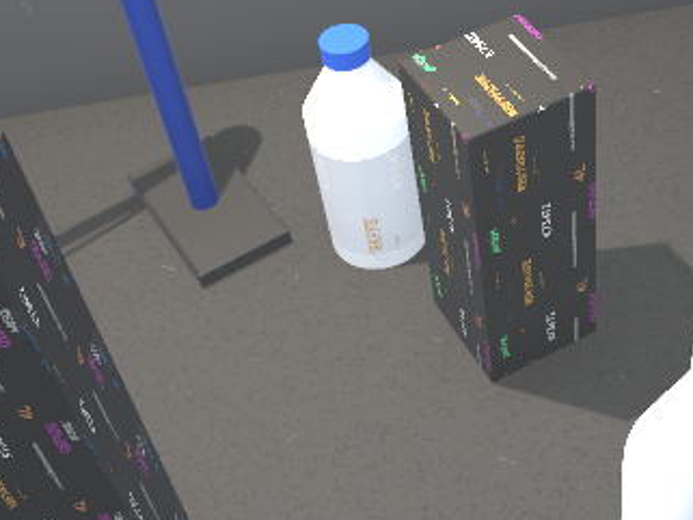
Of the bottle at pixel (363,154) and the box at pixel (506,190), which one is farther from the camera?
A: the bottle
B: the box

A

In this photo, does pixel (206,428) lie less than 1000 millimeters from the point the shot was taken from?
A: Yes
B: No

A

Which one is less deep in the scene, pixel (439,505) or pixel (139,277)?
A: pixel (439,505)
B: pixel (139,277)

A

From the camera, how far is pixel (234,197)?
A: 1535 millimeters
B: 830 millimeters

B

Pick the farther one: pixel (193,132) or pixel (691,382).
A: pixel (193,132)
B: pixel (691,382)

A

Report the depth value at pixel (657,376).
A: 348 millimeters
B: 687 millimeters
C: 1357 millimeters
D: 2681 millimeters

B

